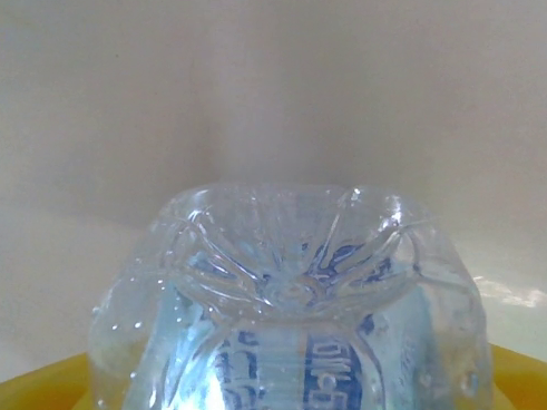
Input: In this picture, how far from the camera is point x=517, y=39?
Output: Roughly 9.6 cm.
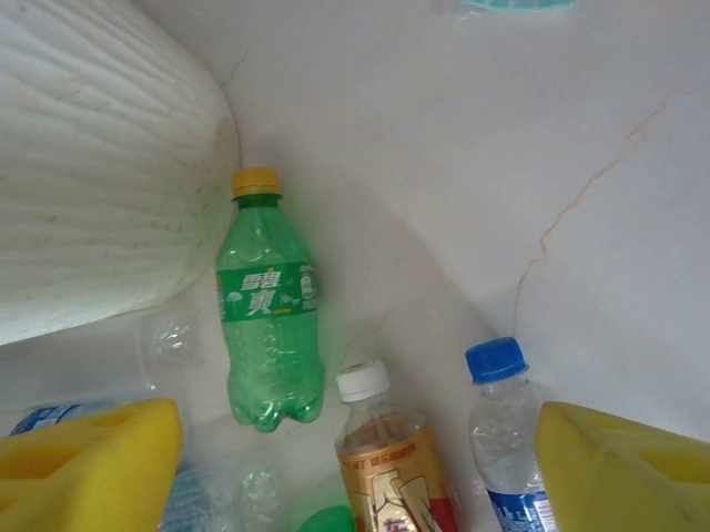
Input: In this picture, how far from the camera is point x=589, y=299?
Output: Roughly 25.3 cm.
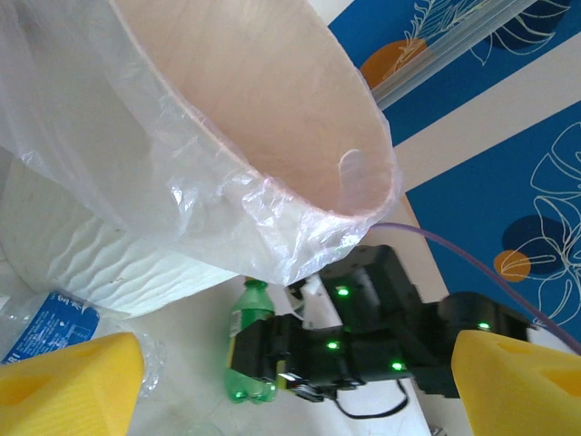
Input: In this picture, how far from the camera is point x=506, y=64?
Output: Roughly 69.6 cm.
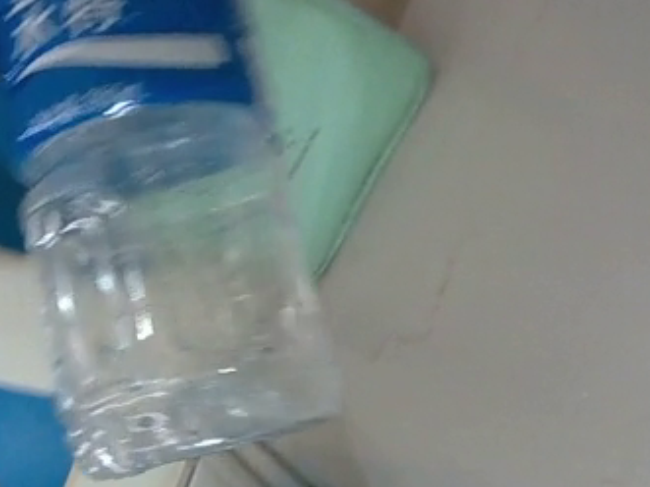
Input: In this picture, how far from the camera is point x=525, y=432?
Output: Roughly 52.7 cm.
